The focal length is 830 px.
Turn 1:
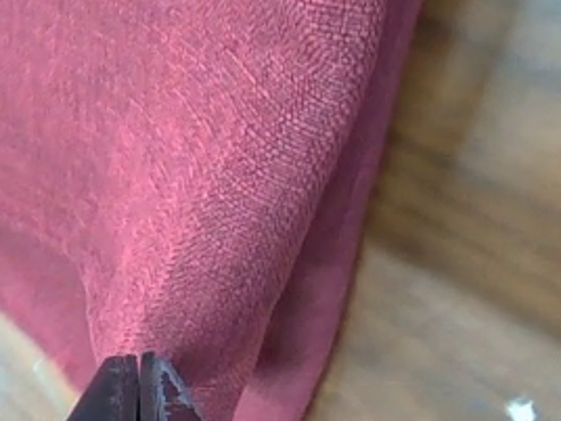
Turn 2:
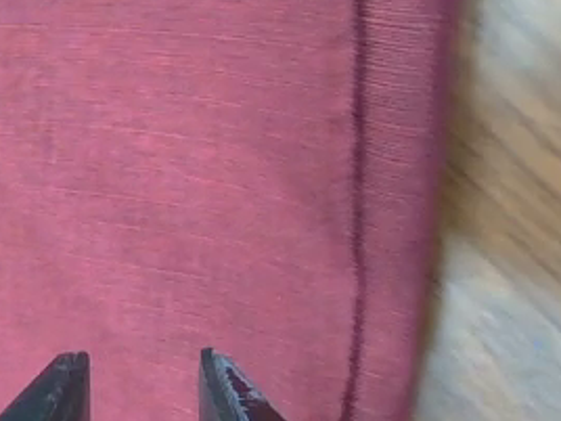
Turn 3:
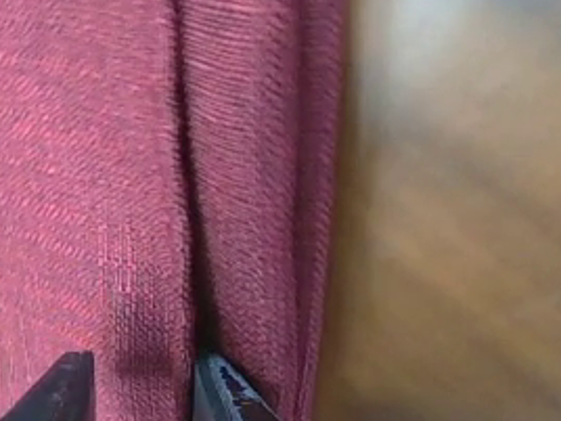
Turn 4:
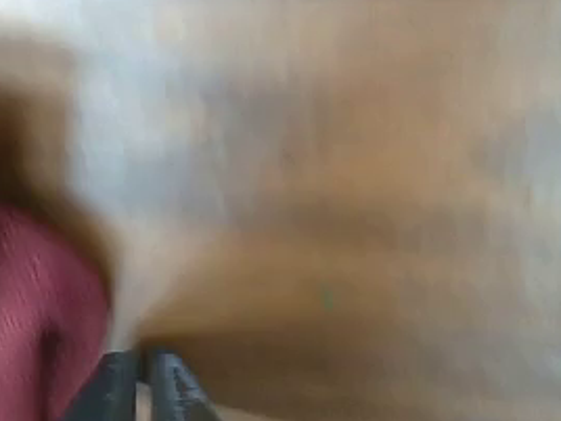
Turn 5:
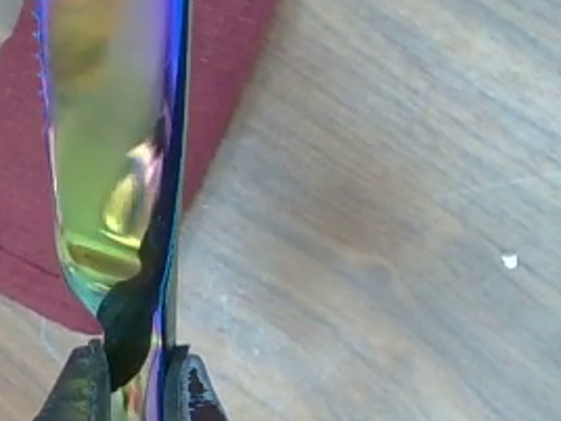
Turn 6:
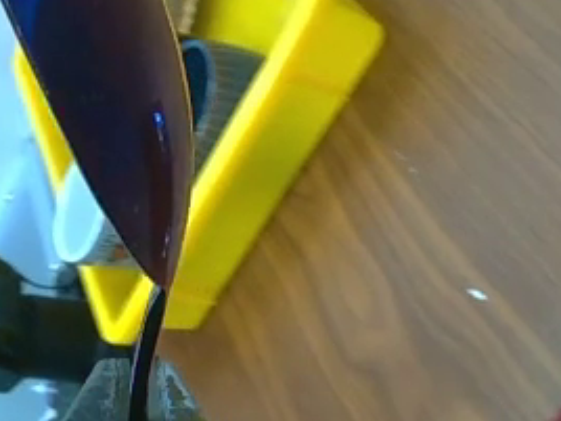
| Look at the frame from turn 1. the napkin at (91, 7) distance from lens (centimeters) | 17.9 |
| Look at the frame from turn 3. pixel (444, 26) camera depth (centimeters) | 11.2 |
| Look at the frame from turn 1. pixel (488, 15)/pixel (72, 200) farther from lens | pixel (72, 200) |
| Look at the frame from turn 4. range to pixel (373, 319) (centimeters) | 13.8 |
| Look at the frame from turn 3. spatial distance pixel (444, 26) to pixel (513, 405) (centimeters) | 5.6 |
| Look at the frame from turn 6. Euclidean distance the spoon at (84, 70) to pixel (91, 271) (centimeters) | 44.9 |
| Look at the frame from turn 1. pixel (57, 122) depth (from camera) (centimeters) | 19.8 |
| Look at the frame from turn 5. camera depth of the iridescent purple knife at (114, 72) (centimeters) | 10.2 |
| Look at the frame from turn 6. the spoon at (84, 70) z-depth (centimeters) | 9.9 |
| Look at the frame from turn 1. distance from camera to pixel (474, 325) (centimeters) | 16.2 |
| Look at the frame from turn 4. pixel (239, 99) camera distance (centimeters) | 12.7 |
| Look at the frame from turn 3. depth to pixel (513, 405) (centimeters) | 12.7 |
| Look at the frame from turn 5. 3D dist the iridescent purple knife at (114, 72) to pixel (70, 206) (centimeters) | 2.1 |
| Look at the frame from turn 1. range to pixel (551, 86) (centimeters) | 13.5 |
